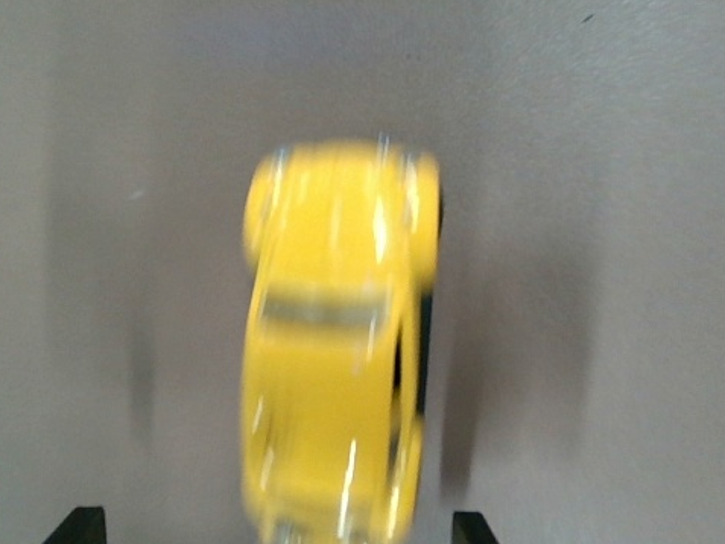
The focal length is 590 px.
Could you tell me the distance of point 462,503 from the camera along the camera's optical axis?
16.0cm

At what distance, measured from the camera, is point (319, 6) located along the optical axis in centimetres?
15.4

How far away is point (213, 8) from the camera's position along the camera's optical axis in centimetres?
15.8

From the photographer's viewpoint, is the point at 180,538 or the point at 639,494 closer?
the point at 639,494

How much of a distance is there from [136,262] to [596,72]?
0.429ft

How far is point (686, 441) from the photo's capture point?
15.0 centimetres

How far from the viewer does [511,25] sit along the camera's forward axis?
0.485 ft

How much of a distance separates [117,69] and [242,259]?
6.4cm

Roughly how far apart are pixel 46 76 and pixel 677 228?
0.174 meters

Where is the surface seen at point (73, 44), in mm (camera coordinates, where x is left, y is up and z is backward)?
(82, 64, -164)

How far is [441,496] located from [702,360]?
2.93 inches

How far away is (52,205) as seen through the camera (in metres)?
0.170

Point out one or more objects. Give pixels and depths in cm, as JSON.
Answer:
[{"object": "car", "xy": [335, 368], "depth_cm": 11.6}]

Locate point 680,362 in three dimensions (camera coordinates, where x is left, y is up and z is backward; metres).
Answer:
(-0.078, -0.023, -0.149)

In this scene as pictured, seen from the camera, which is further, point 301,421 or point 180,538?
point 180,538

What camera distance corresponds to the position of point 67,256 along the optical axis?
0.170 meters

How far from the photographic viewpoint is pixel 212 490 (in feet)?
0.558

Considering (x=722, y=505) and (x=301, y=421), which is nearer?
(x=301, y=421)
